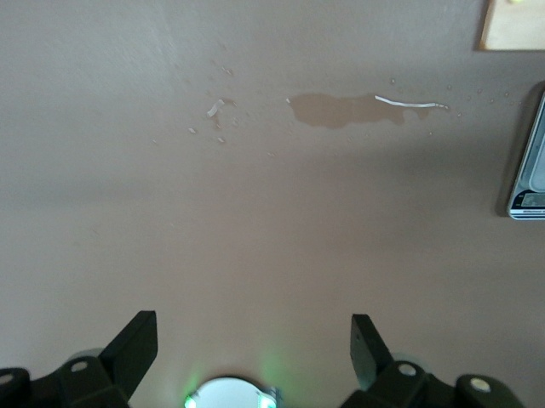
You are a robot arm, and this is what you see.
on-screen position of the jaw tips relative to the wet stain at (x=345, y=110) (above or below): below
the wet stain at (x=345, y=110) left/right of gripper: right
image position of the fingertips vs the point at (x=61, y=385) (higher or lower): higher
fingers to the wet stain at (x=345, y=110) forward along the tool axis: 311 mm
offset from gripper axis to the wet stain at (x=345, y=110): 107 mm to the right and 172 mm up
